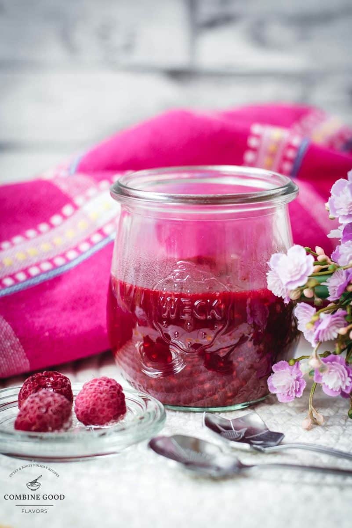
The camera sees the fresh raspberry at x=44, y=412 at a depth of 0.31 meters.
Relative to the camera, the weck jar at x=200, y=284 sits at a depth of 0.33 meters.
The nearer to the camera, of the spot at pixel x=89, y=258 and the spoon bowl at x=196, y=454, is the spoon bowl at x=196, y=454.
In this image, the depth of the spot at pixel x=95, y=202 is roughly 0.42 meters.
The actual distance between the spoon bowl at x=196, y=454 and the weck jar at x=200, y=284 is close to 0.06 meters.
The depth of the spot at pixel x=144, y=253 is 0.34 meters.
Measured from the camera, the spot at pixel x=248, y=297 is 0.33 meters away.
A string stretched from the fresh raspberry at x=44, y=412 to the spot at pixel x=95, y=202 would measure 0.13 meters.
